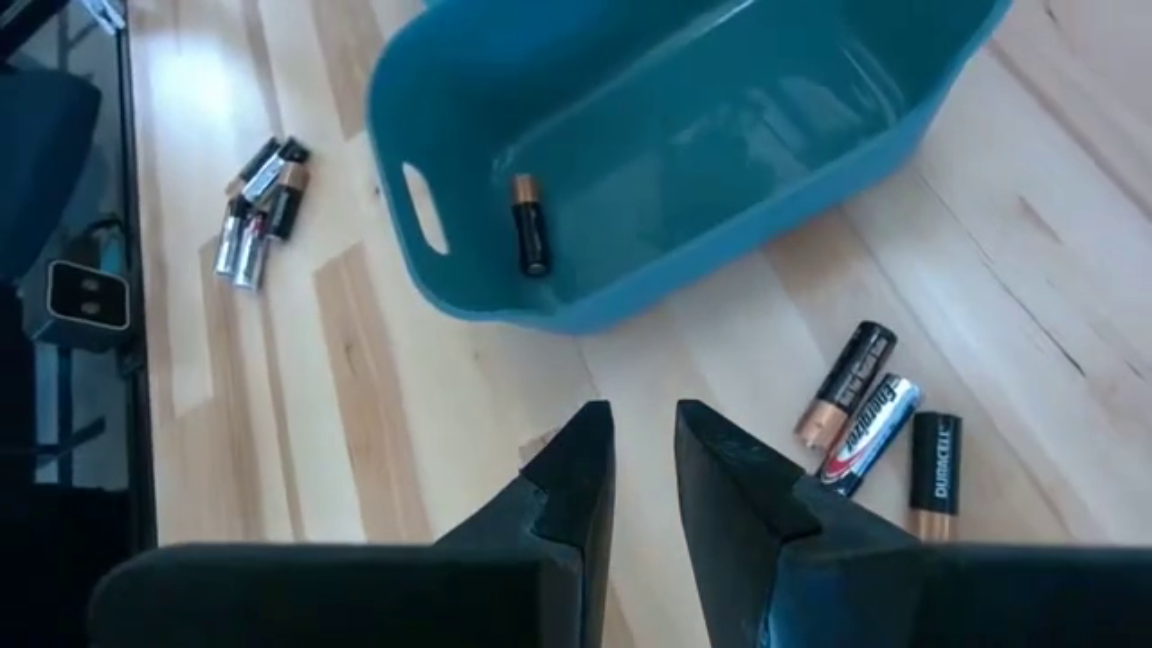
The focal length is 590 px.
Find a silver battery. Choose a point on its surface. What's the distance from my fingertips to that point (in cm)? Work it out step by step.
Where the fingertips would meet: at (641, 429), depth: about 10.9 cm
Silver battery: at (254, 242), depth: about 35.7 cm
Ahead = object depth - fingertip depth = 35.7 - 10.9 = 24.8 cm
Right of the fingertips: about -21.3 cm
Down from the fingertips: about -7.2 cm
Straight-line distance = sqrt(ahead^2 + right^2 + down^2) = sqrt(24.8^2 + (-21.3)^2 + (-7.2)^2) = 33.5 cm
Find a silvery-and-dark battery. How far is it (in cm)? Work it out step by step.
Pixel: (238, 206)
Edges: (223, 276), (239, 199)
Apparent size = sqrt((239 - 223)^2 + (276 - 199)^2) = 79 px
True size: about 5.1 cm
Distance from the camera = focal length * true size / apparent size = 590 * 5.1 / 79 = 38.1 cm
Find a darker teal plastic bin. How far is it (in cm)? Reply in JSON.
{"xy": [697, 117], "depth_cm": 26.7}
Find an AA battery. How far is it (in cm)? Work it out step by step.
Pixel: (870, 348)
Edges: (808, 446), (881, 327)
Apparent size = sqrt((881 - 808)^2 + (446 - 327)^2) = 140 px
True size: about 4.9 cm
Distance from the camera = focal length * true size / apparent size = 590 * 4.9 / 140 = 20.6 cm
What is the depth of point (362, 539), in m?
0.280
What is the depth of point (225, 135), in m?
0.421
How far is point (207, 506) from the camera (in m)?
0.326
